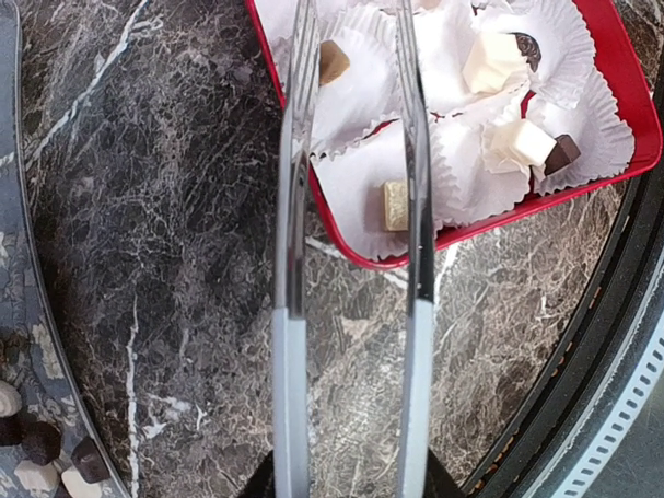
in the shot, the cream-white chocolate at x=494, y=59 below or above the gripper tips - Above.
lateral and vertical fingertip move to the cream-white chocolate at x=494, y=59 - 7.1cm right, 11.5cm up.
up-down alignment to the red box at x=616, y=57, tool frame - 13.1cm up.
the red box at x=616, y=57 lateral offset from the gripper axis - 14.8cm right.
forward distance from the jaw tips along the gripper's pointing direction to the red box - 11.7cm.
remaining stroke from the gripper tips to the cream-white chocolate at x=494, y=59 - 11.8cm.
